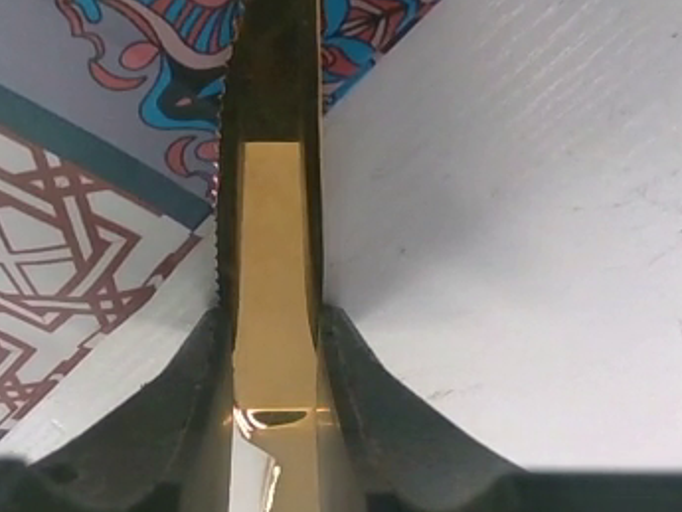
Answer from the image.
Operator: Would the surface at (x=265, y=246) be farther from the viewpoint than the surface at (x=198, y=396)? Return a boolean.
Robot: true
Operator: Find the depth of the surface at (x=429, y=72).
Robot: 10.8 cm
Operator: Estimate depth: the surface at (x=522, y=358).
Robot: 16.2 cm
Operator: Of the surface at (x=325, y=246) and the surface at (x=520, y=68), is the latter farther from the camera? Return a boolean.
Robot: false
Operator: What depth does the camera see the surface at (x=218, y=269) at?
Robot: 12.9 cm
